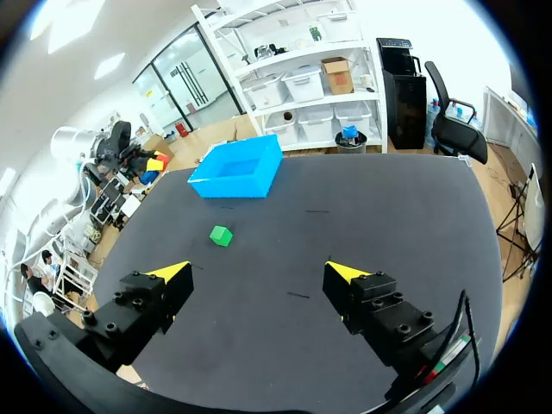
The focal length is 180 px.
What distance is the spot at pixel (280,116) from the camera at, in m? Just the number.

1.57

Are the camera and the spot at pixel (337,132) separated by more than 0.9 m? Yes or no?

yes

The spot at pixel (272,203) — depth, in m? Just the number.

0.40

Give an estimate of the distance between the spot at pixel (141,131) and the spot at pixel (280,116). Answer in m. Just the number.

3.89

Tell me the distance from the viewpoint to the spot at pixel (389,255). Answer in m. Just the number.

0.22

How far is the spot at pixel (141,131) beyond the spot at pixel (205,55) as seen from the camera, in m? Just the number.

1.02

What's the distance to the spot at pixel (152,276) from the camera position, in m? Just the number.

0.07

